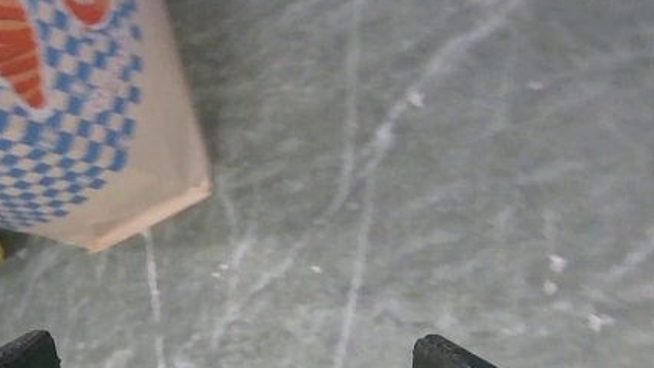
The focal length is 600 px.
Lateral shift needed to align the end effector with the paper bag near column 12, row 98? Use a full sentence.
Measured left/right from the fingertips, the paper bag near column 12, row 98 sits 14 cm to the left.
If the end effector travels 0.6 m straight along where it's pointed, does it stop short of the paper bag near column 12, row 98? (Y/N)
N
